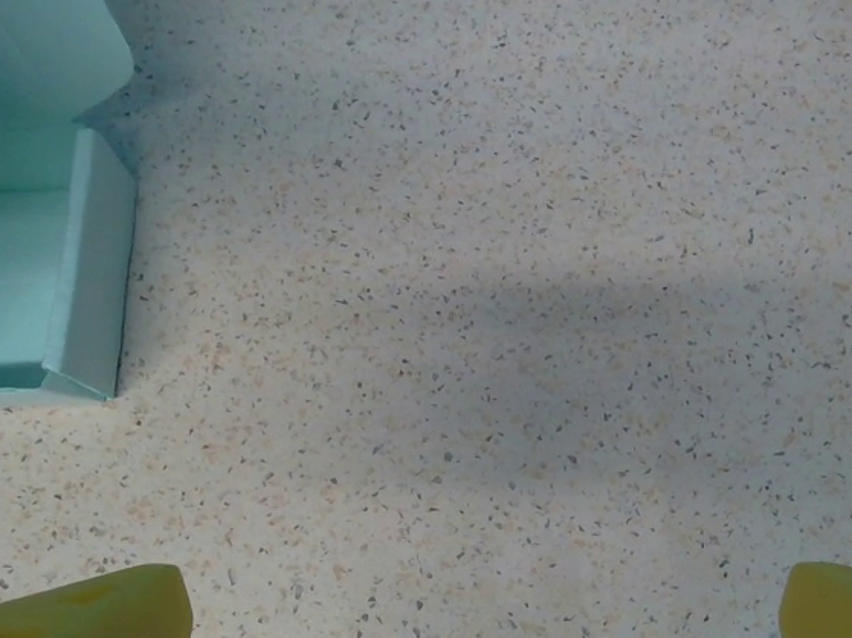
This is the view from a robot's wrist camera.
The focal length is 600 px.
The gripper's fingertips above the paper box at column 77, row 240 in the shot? no
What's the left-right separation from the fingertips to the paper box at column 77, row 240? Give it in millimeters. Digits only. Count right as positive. -149
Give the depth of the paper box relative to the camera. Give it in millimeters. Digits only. 219
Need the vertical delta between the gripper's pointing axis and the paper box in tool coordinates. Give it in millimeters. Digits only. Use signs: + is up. 19
